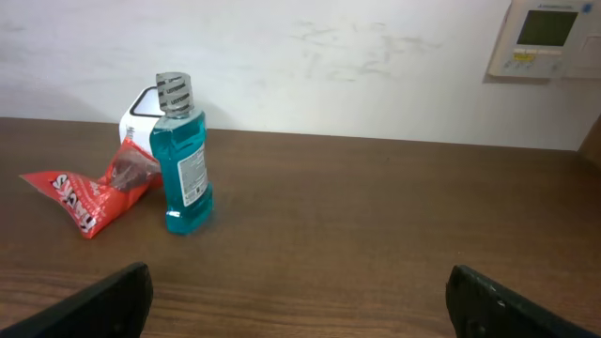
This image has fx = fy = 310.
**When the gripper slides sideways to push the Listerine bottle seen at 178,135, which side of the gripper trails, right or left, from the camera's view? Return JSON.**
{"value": "right"}

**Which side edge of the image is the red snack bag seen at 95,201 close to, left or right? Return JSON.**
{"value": "left"}

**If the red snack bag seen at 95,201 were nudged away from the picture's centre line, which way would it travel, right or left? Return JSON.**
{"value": "left"}

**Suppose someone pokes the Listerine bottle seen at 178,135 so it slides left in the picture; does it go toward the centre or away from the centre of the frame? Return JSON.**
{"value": "away from the centre"}

